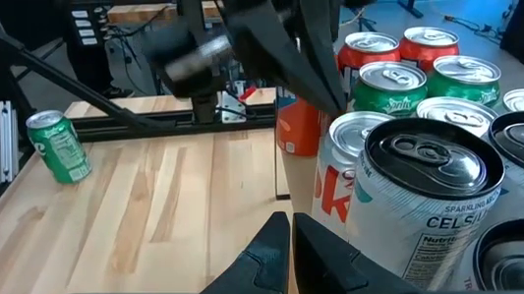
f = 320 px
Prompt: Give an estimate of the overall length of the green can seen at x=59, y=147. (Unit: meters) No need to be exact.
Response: around 0.13m

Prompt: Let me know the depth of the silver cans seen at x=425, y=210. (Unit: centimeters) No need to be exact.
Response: It's 12cm away.

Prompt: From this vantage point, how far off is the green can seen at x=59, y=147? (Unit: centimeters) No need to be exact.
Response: The depth is 52cm.

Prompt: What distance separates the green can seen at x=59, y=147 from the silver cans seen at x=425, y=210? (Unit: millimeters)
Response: Around 571mm.

